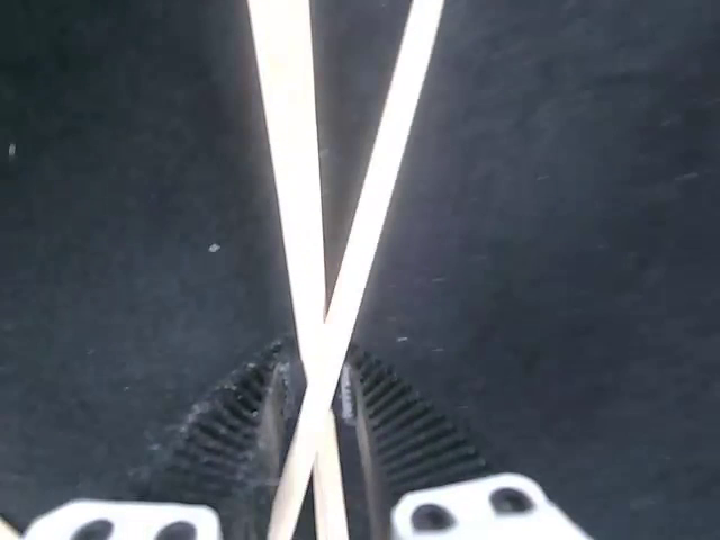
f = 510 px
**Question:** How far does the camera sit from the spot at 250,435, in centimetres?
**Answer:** 9.1 centimetres from the camera.

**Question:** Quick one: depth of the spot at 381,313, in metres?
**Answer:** 0.138 metres, roughly.

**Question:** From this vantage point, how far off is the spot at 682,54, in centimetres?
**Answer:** 12.9 centimetres or so.

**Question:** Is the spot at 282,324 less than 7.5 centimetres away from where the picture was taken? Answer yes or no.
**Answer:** no

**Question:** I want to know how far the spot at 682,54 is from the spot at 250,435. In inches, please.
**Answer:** 5.4 inches or so.

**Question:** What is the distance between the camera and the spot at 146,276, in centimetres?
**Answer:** Close to 12.4 centimetres.

